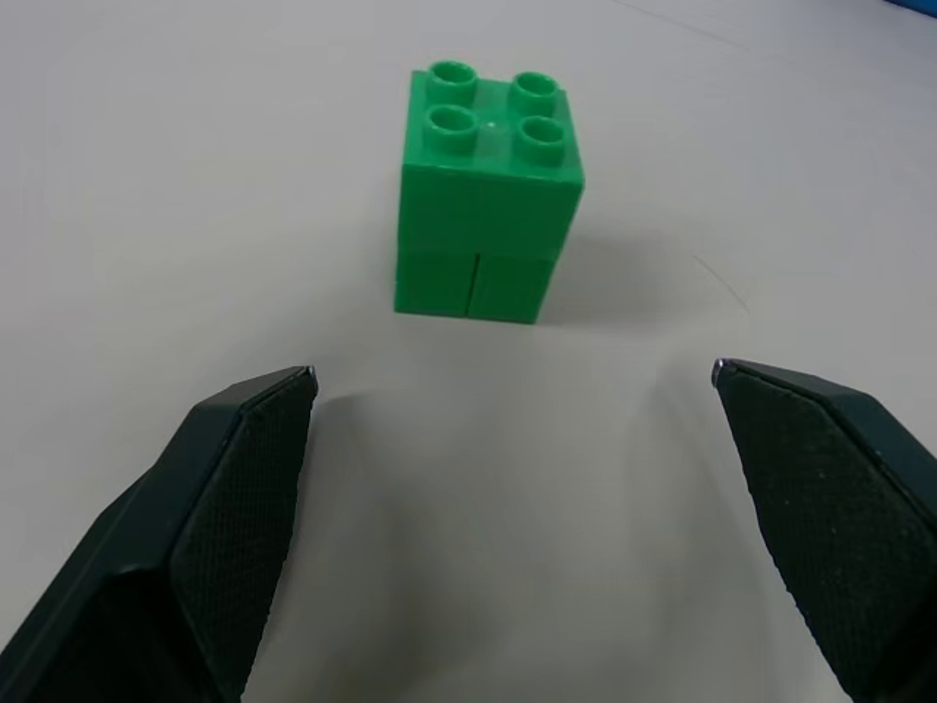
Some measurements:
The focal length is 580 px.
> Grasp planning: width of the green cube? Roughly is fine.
3 centimeters
